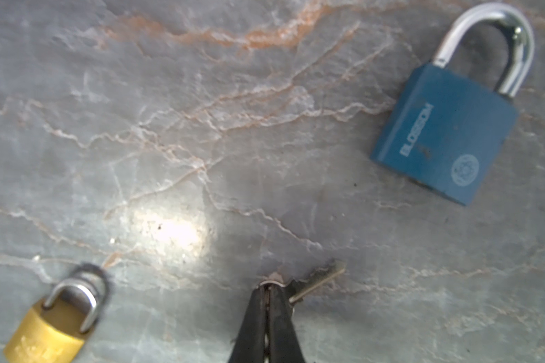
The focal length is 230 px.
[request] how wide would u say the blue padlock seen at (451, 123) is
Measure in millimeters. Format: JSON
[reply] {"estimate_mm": 37}
